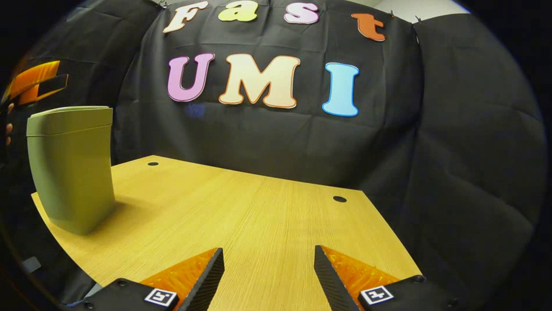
**Question:** So how much further back is pixel (299,143) than the wooden table at pixel (257,216), then? A rough figure will do.
**Answer:** 0.38 metres

**Question:** From where the camera sits, does pixel (121,274) lie nearer than pixel (357,170)?
**Answer:** yes

**Question:** Distance between pixel (121,274) and the wooden table at pixel (257,216) please
A rough figure will do.
**Answer:** 0.37 metres

